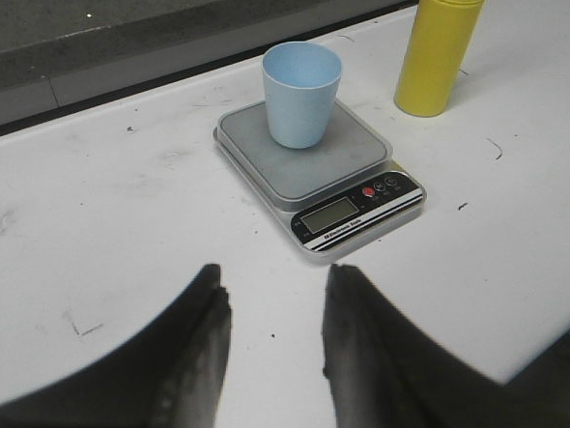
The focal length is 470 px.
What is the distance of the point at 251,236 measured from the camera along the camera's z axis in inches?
17.54

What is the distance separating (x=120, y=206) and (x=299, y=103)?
20.0 cm

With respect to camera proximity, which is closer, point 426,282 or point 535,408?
point 535,408

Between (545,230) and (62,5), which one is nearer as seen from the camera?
(545,230)

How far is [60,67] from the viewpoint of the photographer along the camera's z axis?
50.0 centimetres

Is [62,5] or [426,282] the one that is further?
[62,5]

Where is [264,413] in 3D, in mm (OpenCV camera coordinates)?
(-15, 141, 346)

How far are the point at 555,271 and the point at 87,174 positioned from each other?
458 millimetres

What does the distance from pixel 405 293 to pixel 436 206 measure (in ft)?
0.373

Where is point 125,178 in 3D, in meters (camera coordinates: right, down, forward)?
(-0.163, -0.037, 0.486)

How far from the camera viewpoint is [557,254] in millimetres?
452

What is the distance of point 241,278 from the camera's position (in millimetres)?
416

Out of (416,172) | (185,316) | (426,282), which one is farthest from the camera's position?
(416,172)

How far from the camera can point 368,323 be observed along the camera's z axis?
0.086 meters

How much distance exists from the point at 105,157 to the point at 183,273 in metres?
0.174

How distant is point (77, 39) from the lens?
48.9 centimetres

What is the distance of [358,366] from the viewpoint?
0.278 feet

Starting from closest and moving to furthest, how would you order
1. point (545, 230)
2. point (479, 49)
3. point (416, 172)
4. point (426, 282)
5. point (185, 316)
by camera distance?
point (185, 316) < point (426, 282) < point (545, 230) < point (416, 172) < point (479, 49)

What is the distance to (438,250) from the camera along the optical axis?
44.8 cm

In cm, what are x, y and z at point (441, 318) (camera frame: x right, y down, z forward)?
(13.0, 8.6, 40.3)

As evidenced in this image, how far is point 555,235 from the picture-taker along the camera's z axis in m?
0.468

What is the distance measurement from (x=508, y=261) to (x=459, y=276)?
5.3 centimetres

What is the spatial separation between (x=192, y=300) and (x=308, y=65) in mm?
400
